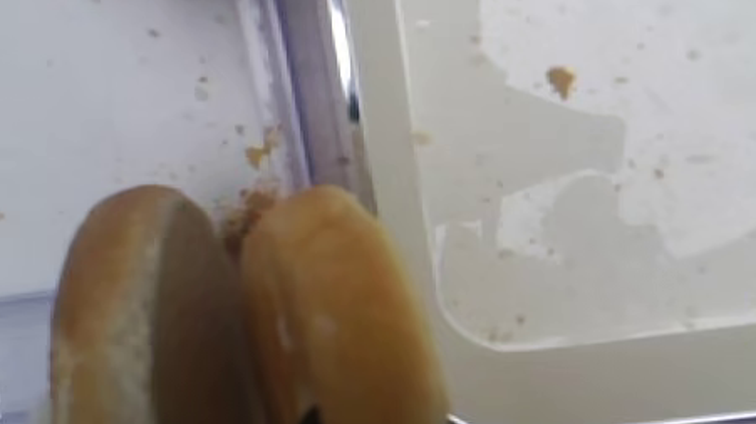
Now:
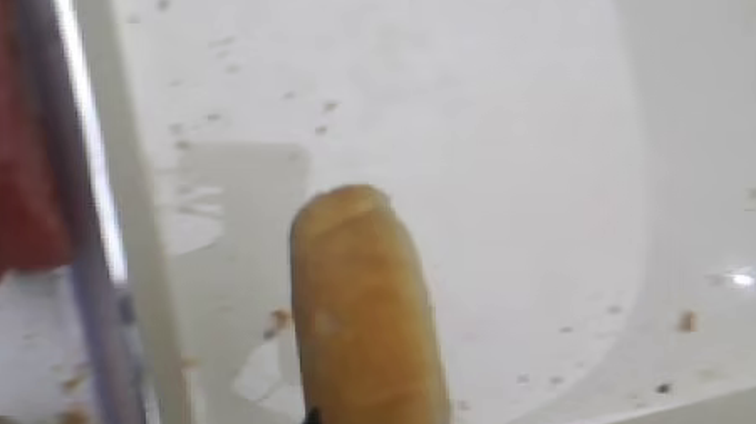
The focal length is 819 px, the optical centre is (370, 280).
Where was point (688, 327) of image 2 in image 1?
out of view
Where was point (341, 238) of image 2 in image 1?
moved
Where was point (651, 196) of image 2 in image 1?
out of view
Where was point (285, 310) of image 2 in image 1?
[568, 64]
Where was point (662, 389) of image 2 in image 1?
out of view
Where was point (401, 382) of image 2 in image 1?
moved
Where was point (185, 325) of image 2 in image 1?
[418, 78]
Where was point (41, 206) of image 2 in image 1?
out of view
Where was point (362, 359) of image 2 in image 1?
moved
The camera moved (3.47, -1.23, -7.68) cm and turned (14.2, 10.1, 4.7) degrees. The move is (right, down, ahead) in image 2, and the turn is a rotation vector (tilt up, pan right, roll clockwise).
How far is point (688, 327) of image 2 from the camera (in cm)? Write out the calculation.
Same point in image 1: out of view, so can't triangulate
Estimated depth ≈ 27.9 cm
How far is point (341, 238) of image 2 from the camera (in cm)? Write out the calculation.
Same point in image 1: it moved, so can't triangulate
Estimated depth ≈ 11.0 cm
